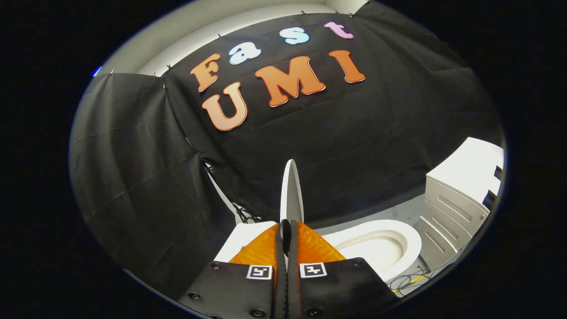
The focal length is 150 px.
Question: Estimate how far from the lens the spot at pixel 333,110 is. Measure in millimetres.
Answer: 869 mm

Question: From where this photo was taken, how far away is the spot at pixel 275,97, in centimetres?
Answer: 87.4 cm

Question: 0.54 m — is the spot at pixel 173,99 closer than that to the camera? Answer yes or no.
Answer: No

